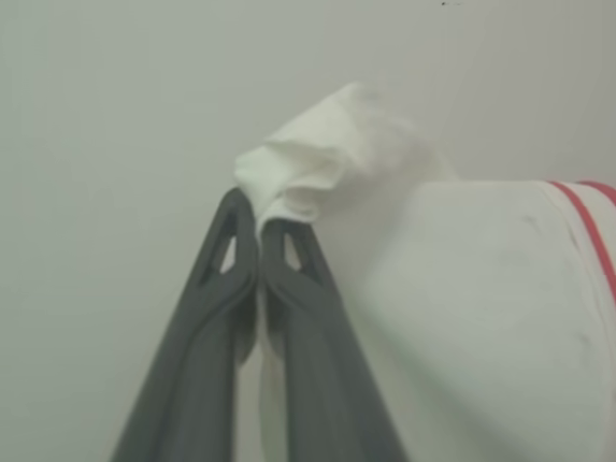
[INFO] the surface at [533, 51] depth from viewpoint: 326 millimeters
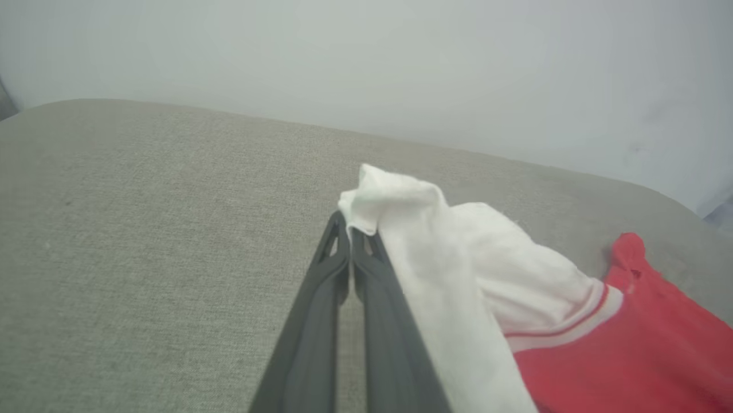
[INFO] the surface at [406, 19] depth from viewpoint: 470 millimeters
